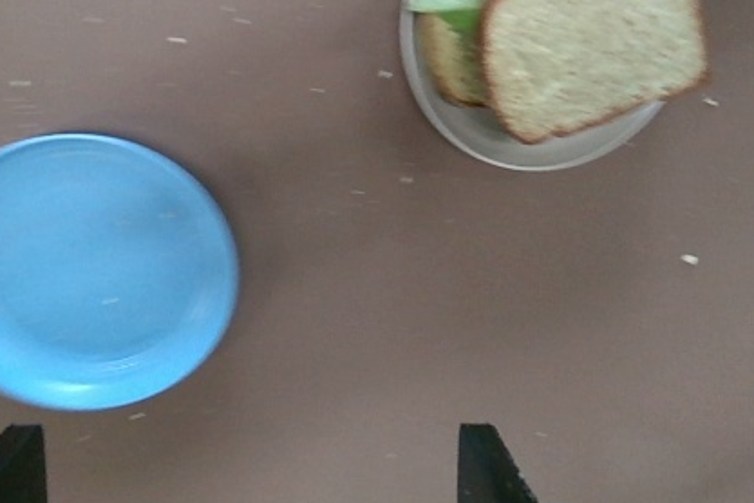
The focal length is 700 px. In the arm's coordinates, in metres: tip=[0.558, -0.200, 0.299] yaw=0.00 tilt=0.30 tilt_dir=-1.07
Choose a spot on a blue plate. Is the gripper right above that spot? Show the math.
Blue plate: pixel (78, 268)
Spot straight below the gripper: (211, 108)
Gap right in the picture ≈ -0.097 m
Gap up in the picture ≈ -0.103 m
Picture right, in the arm's axes = (cos(yaw), sin(yaw)) = (cos(0.00), sin(0.00)) = (1.000, 0.000)
Picture up, in the arm's axes = (-sin(yaw), cos(yaw)) = (0.000, 1.000)
Move = gap right · picture right + gap up · picture up = -0.097 · (1.000, 0.000) + (-0.103) · (0.000, 1.000) = (-0.097, -0.103) m
Goal = tip + move = (0.558, -0.200) + (-0.097, -0.103) = (0.461, -0.303) m
Distance to move = √((-0.097)² + (-0.103)²) = 0.141 m
Lined up (within 0.02 m)? 0.141 ≥ 0.02, so no
